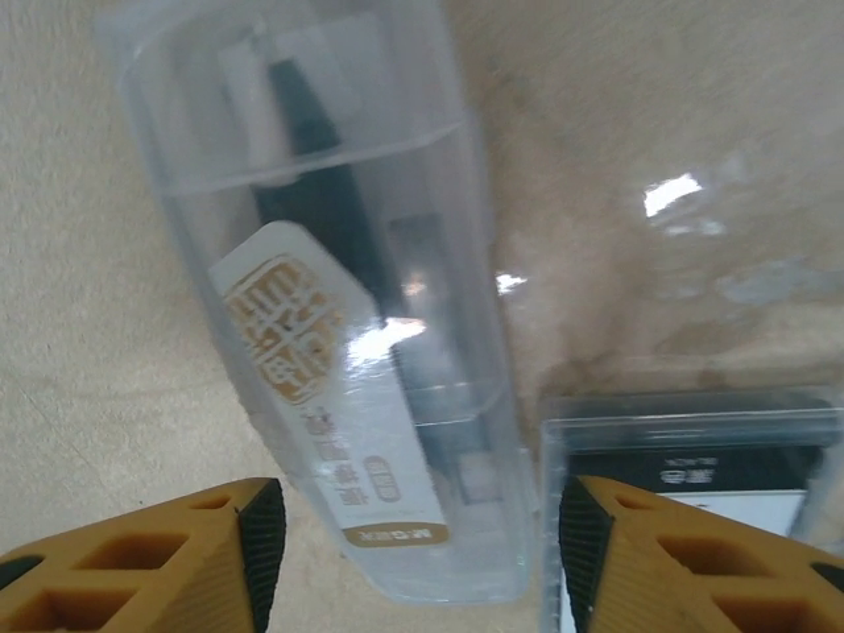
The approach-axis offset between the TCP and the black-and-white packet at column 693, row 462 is 0.9 cm.
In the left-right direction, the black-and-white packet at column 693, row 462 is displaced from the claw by 5.1 cm to the right.
